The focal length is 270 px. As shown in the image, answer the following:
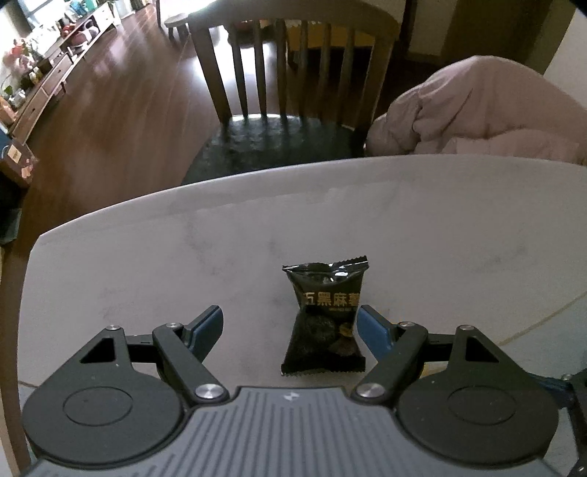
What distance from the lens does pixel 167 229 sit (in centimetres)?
22.2

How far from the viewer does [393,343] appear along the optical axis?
9.4 centimetres

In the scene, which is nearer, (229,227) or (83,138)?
(229,227)

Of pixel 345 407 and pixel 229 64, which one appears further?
pixel 229 64

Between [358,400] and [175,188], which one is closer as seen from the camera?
[358,400]

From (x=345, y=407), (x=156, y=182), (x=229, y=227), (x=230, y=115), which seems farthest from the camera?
(x=156, y=182)

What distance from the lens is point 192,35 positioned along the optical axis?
459 millimetres

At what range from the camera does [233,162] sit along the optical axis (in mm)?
638

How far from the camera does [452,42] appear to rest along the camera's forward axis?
4.154ft

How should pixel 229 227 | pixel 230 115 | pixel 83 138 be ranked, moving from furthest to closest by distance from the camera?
pixel 83 138 → pixel 230 115 → pixel 229 227

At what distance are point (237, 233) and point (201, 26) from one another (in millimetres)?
549

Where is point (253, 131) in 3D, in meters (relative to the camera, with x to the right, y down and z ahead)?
(-0.097, -0.303, 0.686)

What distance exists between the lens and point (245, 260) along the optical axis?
8.24 inches

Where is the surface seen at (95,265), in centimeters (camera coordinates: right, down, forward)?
(-18.3, 2.0, 21.2)

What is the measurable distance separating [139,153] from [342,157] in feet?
3.82

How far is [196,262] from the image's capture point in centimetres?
21.0

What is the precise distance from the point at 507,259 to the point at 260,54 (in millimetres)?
654

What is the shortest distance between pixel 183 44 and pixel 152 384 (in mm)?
2584

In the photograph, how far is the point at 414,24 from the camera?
1158mm

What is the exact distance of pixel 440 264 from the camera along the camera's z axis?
0.20 metres

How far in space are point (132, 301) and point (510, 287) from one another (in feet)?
1.09

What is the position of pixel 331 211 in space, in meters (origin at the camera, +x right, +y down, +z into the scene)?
(0.034, -0.027, 0.222)

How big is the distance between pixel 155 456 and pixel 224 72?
1.92 meters
